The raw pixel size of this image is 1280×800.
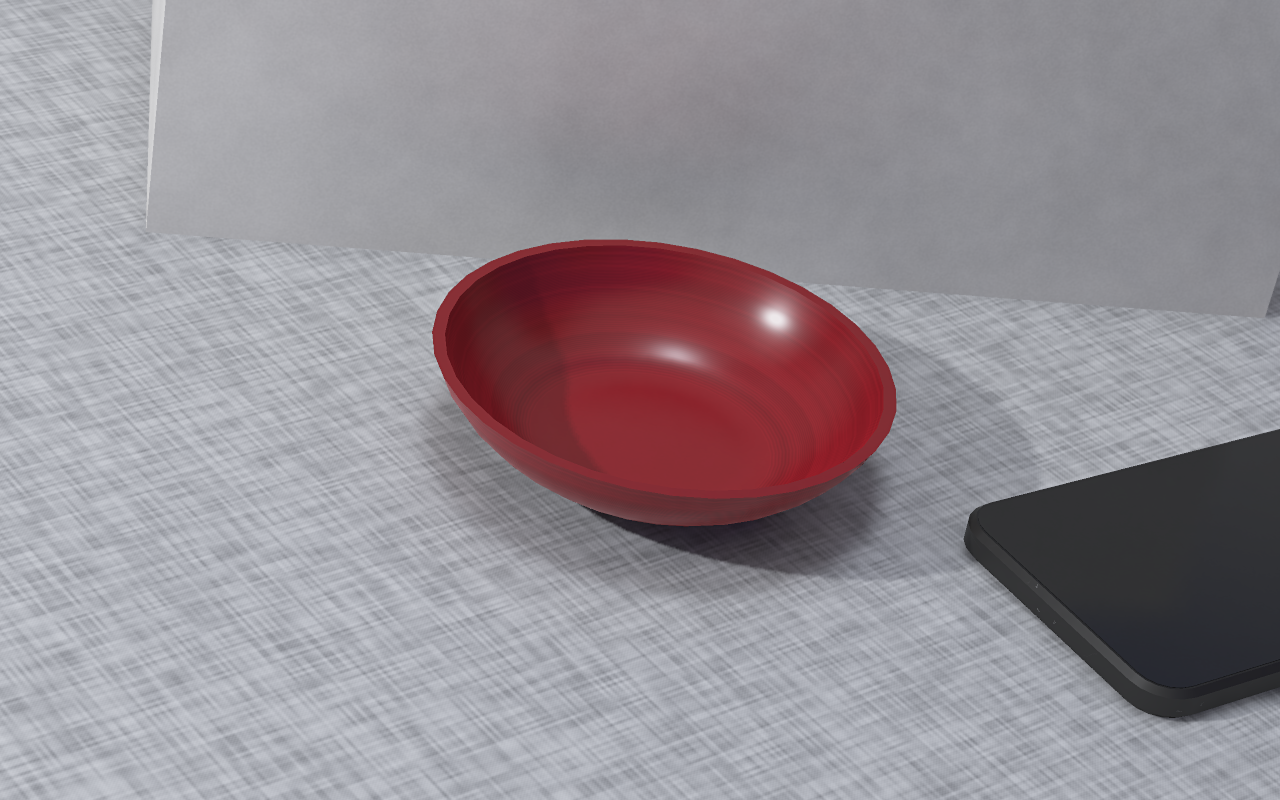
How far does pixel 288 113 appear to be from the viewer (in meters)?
0.774

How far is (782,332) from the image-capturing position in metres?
0.763

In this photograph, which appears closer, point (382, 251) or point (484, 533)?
point (484, 533)

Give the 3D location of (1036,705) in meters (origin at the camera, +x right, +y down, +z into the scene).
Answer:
(0.087, 0.067, 0.682)

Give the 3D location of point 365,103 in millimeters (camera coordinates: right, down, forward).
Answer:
(-68, -74, 775)

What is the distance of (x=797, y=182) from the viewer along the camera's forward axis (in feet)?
2.633

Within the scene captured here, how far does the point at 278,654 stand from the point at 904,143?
237 mm

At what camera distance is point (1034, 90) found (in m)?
0.795

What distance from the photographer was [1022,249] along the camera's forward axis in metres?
0.822

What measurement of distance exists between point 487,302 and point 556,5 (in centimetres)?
7.8

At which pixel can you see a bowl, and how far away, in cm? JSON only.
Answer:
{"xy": [662, 380], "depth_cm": 76.1}

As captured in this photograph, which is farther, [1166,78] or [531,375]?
[1166,78]

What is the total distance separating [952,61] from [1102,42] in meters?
0.039

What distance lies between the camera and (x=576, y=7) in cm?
76.7

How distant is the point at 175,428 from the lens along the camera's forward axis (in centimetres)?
71.8

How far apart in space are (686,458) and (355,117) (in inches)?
4.93

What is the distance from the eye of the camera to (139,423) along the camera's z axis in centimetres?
71.7
